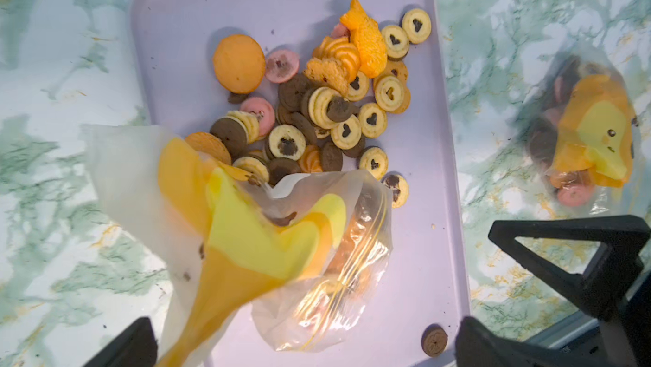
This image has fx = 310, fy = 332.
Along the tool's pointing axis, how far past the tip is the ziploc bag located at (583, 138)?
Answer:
23.0 cm more.
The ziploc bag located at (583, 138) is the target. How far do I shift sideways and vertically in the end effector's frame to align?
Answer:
Go 28.9 cm right and 4.0 cm down.
